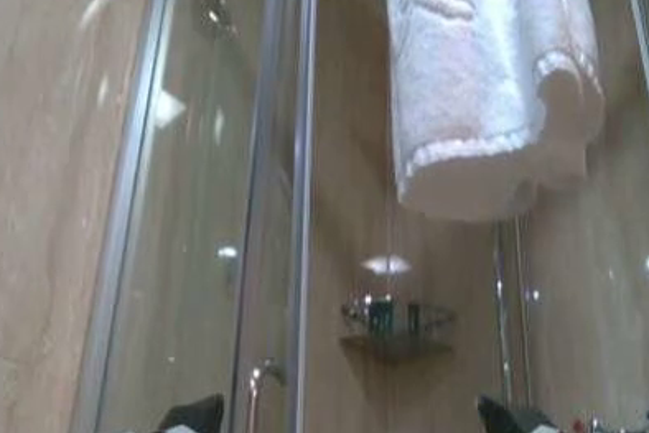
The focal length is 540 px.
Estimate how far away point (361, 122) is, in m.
1.617
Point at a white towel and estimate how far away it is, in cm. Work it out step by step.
Location: (496, 89)
Opposite edges: (391, 27), (592, 19)
Span in the image = √((592 − 391)² + (27 − 19)²) = 201 px
Actual span ≈ 20.4 cm
Depth = focal length × actual span ÷ span in the image = 540 × 20.4 ÷ 201 = 54.8 cm
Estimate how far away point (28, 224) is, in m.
0.873
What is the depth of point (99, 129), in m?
0.999
